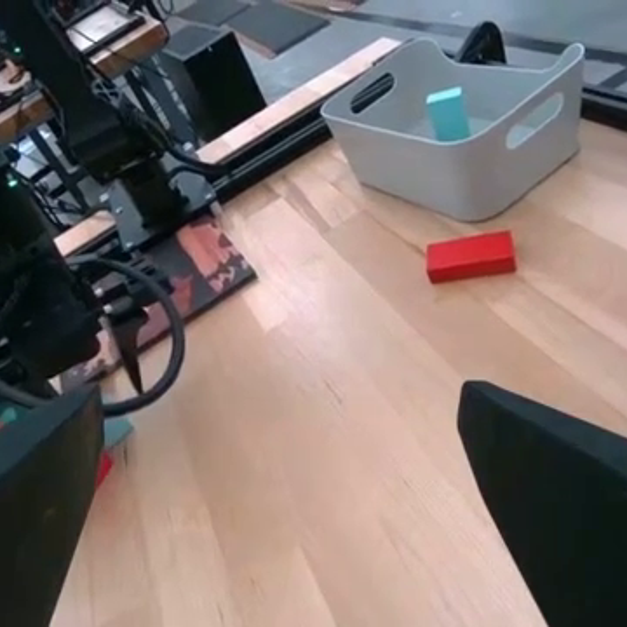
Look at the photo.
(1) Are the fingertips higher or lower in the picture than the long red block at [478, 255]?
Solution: Lower
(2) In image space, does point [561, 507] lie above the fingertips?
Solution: No
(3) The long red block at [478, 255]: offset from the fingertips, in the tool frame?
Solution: Right: 16.6cm, down: 5.2cm, forward: 30.2cm
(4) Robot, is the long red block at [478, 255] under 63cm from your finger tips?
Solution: Yes
